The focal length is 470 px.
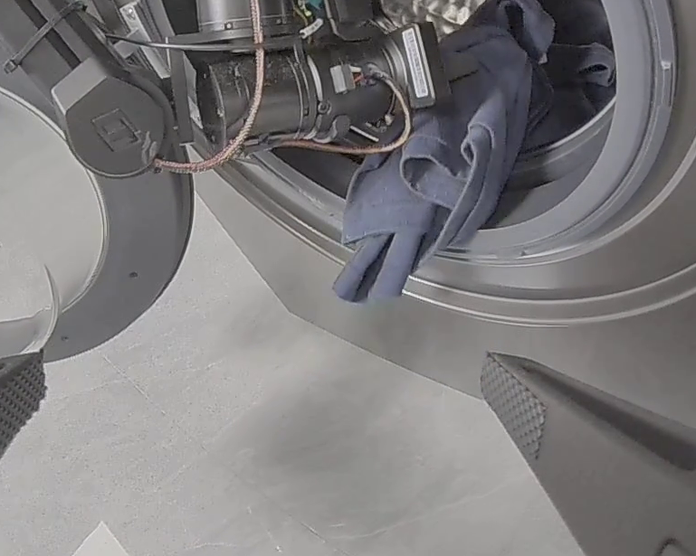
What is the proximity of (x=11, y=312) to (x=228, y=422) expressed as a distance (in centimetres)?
34.1

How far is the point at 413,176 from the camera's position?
29.8 cm

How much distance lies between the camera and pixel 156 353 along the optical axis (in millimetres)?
799

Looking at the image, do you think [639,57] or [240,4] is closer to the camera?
[639,57]

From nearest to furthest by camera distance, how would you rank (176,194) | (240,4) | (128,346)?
(240,4)
(176,194)
(128,346)

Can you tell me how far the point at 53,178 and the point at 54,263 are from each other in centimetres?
10.8

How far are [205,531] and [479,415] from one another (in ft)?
1.195

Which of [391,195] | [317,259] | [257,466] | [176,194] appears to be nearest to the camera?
[391,195]

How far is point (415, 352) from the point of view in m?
0.558

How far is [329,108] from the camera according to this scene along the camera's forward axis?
0.235 meters

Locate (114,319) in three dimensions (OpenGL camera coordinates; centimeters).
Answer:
(-25.0, -5.7, -48.8)

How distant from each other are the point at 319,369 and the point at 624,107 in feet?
1.859

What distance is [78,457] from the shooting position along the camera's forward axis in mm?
713

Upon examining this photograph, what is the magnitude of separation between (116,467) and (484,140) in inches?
27.80

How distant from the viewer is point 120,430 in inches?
28.49

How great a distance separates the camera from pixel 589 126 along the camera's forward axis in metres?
0.270

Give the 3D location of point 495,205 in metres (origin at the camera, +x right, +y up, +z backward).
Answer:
(0.096, 0.043, -0.306)

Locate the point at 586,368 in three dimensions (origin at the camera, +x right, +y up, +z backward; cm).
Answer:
(18.6, -7.8, -37.4)

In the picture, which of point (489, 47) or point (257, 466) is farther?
point (257, 466)

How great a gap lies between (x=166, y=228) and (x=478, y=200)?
28.0 cm

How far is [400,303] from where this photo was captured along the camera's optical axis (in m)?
0.462

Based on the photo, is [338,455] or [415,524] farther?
[338,455]

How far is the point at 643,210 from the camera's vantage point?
21.9 cm
